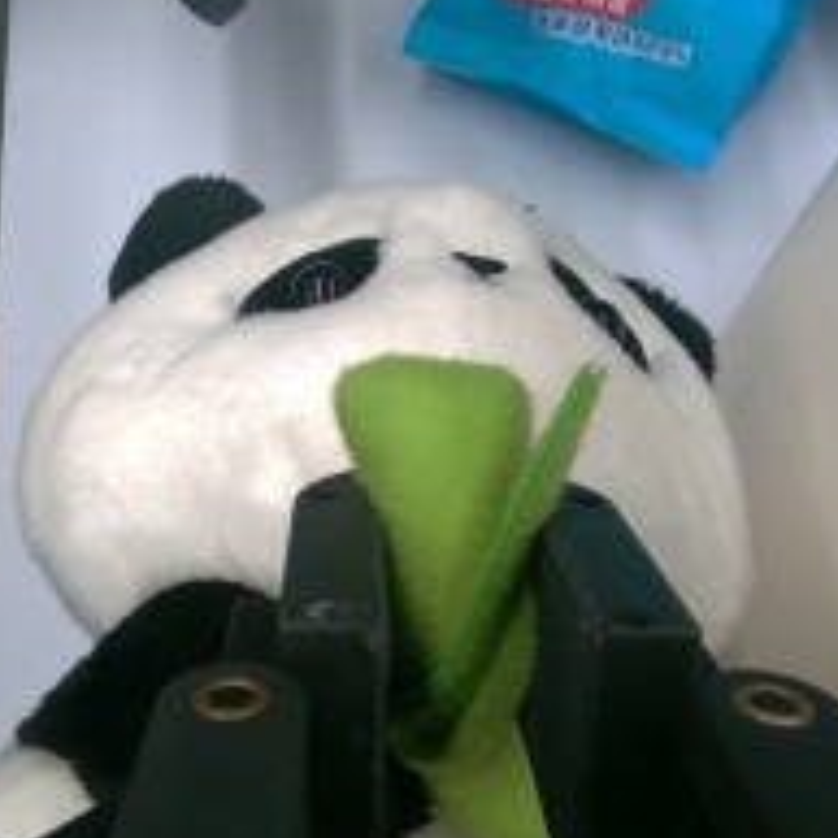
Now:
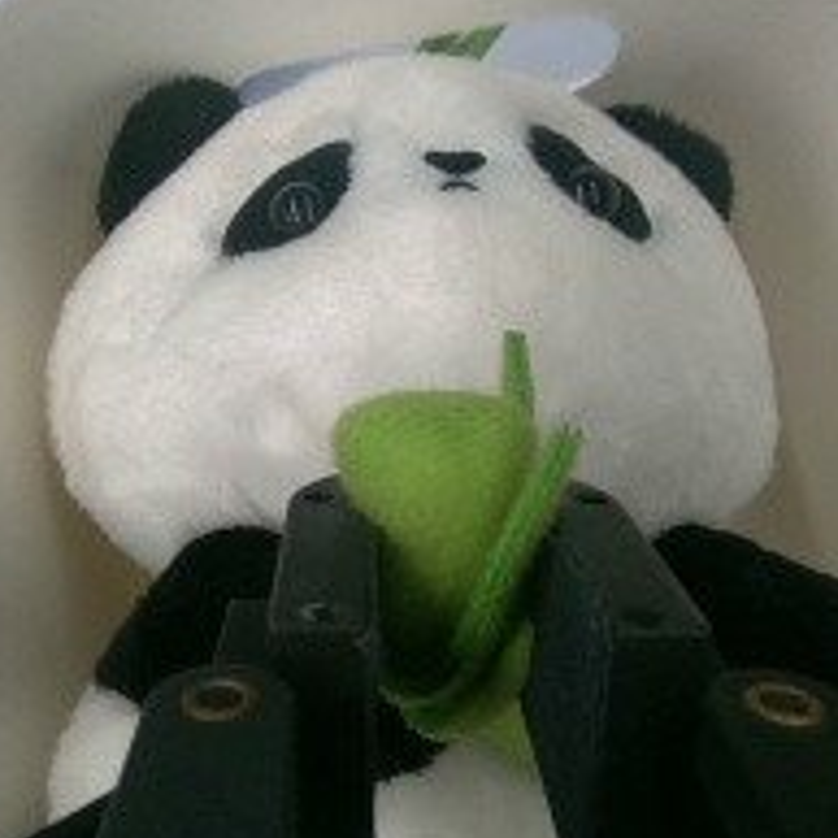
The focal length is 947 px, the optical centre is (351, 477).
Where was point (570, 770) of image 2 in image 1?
on the gripper
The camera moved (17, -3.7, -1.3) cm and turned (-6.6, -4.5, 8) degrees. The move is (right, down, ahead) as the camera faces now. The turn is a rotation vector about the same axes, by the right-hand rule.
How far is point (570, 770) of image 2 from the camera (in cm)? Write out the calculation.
Same point in image 1: it moves with the camera, so can't triangulate
Depth ≈ 8.1 cm
